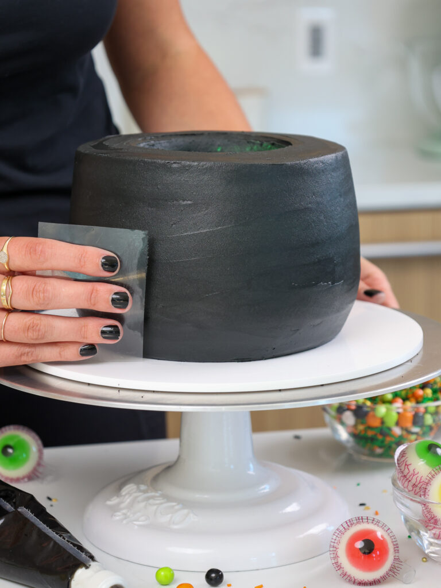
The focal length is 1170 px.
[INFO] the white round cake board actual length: 25.3 centimetres
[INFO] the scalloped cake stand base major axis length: 18.2 centimetres
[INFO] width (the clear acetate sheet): 7.0 centimetres
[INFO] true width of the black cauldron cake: 20.6 centimetres
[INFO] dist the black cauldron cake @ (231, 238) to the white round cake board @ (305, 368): 9.7 centimetres
